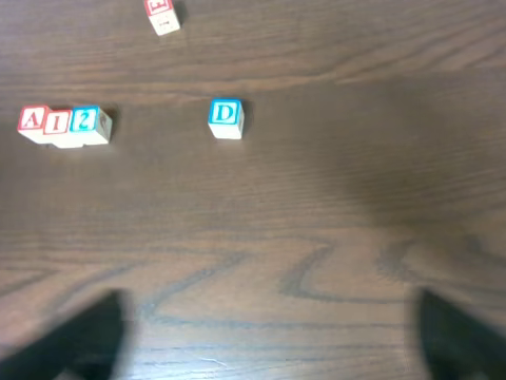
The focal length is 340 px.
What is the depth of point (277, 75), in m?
0.392
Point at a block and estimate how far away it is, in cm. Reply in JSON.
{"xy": [225, 119], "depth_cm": 34.6}
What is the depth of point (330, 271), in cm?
31.9
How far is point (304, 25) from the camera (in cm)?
41.1
